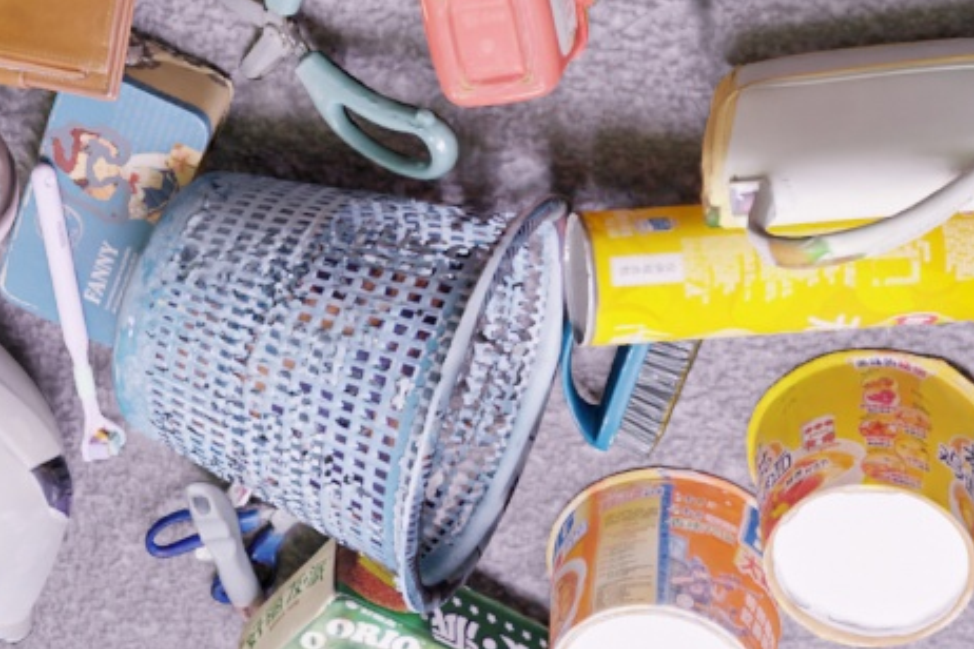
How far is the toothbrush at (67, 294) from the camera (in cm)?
108.4
